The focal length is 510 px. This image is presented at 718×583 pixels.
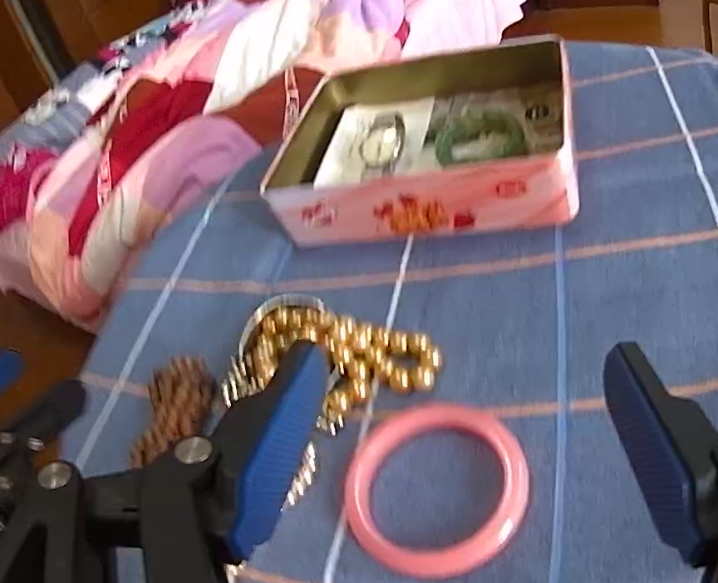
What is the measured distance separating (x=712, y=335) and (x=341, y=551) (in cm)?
18.8

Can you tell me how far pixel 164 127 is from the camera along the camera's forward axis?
0.88 metres

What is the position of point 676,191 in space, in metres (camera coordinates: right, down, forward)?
(0.179, -0.053, 0.244)

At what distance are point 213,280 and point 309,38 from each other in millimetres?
653

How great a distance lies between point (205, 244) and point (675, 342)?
12.86 inches

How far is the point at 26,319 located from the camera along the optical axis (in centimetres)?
173.6

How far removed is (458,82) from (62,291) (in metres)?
0.86

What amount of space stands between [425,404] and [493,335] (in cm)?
4.7

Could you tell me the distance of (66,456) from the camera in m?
0.29

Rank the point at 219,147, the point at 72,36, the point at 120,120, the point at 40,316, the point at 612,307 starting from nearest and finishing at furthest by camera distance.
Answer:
the point at 612,307
the point at 219,147
the point at 120,120
the point at 40,316
the point at 72,36

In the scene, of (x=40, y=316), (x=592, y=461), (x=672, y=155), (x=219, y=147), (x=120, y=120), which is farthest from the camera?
(x=40, y=316)

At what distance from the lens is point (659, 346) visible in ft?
0.65

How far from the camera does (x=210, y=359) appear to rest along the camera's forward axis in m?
0.31

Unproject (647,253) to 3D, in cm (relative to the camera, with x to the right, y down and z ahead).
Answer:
(14.6, -1.6, 23.0)

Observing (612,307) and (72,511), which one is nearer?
(72,511)

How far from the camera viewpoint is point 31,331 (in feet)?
5.46

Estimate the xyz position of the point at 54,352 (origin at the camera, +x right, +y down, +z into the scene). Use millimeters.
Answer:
(-1043, 238, 1503)

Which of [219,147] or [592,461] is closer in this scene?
[592,461]

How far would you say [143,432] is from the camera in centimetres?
28.4

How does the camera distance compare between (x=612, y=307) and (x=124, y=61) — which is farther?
(x=124, y=61)

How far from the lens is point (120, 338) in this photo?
0.35 metres

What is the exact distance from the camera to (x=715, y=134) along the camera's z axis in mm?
252

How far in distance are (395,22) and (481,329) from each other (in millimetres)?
847
